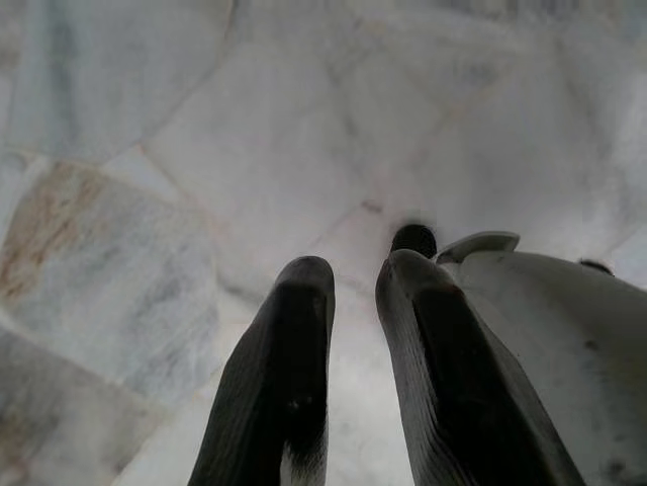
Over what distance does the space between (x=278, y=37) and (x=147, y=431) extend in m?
0.703

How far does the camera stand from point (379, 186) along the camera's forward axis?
64.7 cm

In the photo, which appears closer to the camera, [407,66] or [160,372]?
[407,66]

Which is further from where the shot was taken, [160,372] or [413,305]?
[160,372]

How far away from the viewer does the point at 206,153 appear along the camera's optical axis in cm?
67.1

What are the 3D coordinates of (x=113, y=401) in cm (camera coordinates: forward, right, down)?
(72.4, -37.6, 27.9)

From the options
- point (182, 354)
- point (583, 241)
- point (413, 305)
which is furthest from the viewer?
point (182, 354)

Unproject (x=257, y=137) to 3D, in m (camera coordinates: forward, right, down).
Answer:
(0.660, -0.111, -0.170)

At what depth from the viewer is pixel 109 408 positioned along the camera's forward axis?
0.726 meters

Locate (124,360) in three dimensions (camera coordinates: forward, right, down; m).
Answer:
(0.716, -0.352, 0.205)

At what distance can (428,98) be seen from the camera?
0.632m

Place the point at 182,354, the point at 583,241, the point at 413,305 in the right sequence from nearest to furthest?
the point at 413,305, the point at 583,241, the point at 182,354

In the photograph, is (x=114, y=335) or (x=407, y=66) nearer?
(x=407, y=66)

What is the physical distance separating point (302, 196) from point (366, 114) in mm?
162

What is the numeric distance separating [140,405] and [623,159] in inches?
34.88

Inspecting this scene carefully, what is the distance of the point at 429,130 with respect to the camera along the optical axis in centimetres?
63.5

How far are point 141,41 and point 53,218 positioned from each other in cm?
33.7

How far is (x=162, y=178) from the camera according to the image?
682 millimetres

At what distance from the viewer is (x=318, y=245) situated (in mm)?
664

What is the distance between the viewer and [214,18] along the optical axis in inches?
25.73

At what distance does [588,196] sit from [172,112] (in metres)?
0.672

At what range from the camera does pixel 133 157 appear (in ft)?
2.246

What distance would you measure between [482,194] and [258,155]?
1.177 ft
